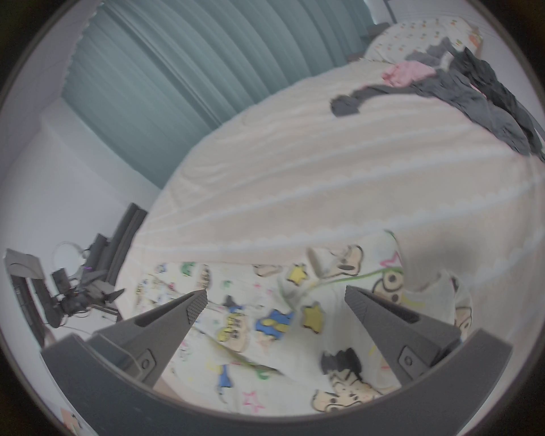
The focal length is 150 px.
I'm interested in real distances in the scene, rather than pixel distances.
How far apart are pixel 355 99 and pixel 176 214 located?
24.83 inches

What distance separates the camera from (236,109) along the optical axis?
1.184 metres

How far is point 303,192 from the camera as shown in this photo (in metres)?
0.213

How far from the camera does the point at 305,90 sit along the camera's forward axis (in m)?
0.548

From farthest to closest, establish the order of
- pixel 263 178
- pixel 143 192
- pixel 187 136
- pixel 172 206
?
pixel 143 192 → pixel 187 136 → pixel 172 206 → pixel 263 178

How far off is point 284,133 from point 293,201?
0.802 feet

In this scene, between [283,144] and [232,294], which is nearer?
[232,294]

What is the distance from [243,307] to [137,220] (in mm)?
2472

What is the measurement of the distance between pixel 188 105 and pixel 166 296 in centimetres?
167.1

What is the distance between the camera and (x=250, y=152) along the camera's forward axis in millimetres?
398

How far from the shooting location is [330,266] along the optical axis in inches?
5.23

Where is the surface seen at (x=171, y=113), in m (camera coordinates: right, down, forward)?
(-1.068, -1.107, 1.162)

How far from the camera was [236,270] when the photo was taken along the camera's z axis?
196 millimetres

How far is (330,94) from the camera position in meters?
0.375

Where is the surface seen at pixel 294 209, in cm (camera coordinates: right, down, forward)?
(3.2, -1.3, 20.5)

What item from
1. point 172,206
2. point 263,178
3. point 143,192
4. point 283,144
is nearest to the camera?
point 263,178

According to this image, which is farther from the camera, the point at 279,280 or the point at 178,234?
the point at 178,234

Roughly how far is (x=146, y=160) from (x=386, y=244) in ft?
8.451

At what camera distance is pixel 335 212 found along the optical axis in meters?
0.170

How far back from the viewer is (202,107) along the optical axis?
45.15 inches

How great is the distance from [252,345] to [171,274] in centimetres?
25.2

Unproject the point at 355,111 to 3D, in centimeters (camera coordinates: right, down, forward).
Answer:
(18.4, -23.4, 25.1)

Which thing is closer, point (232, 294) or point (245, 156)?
point (232, 294)
